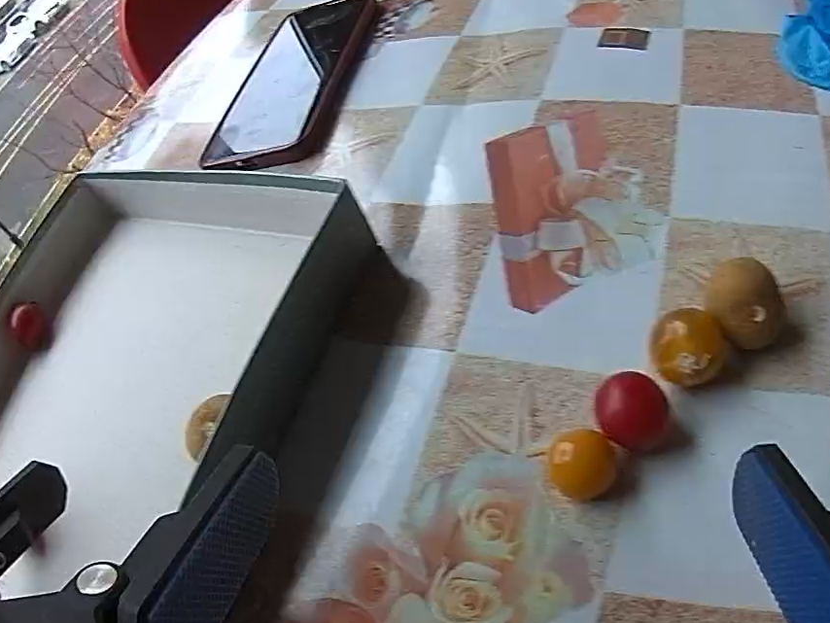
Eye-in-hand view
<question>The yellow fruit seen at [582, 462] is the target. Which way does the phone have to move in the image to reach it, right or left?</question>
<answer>right</answer>
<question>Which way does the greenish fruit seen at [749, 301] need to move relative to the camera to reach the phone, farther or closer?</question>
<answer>farther</answer>
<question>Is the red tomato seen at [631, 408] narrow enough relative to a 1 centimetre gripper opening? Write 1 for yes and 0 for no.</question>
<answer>0</answer>
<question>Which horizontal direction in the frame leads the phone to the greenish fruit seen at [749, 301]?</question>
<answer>right</answer>
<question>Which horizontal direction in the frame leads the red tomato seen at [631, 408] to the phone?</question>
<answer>left</answer>
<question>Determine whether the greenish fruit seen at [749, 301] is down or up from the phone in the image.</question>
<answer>down</answer>
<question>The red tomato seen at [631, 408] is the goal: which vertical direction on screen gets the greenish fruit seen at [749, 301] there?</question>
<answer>down</answer>
